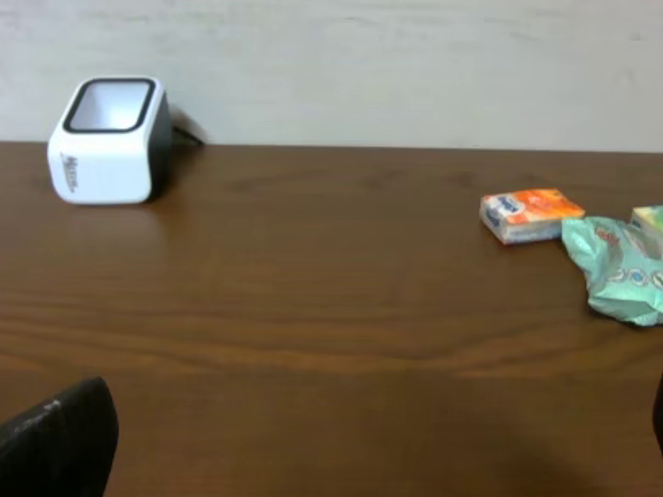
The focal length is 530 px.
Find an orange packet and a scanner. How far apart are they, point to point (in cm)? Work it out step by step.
Orange packet: pixel (533, 215), depth ≈ 44.2 cm
Scanner: pixel (108, 142), depth ≈ 44.9 cm
Difference across the image ≈ 36.5 cm
Depth difference = 44.9 - 44.2 = 0.7 cm
Straight-line distance = sqrt(difference across the image^2 + depth difference^2) = sqrt(36.5^2 + 0.7^2) = 36.5 cm
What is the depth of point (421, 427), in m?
0.289
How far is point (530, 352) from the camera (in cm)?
33.8
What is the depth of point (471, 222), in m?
0.475
